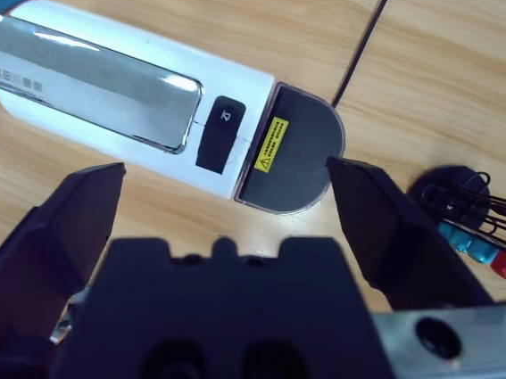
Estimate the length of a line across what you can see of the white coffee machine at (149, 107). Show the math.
Actual span: about 9.1 cm
Edge pixels: (131, 162), (173, 41)
Span in pixels = sqrt((173 - 131)^2 + (162 - 41)^2) = 128 px
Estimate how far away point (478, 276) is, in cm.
37.4
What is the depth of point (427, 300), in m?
0.068
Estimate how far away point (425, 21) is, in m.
0.336
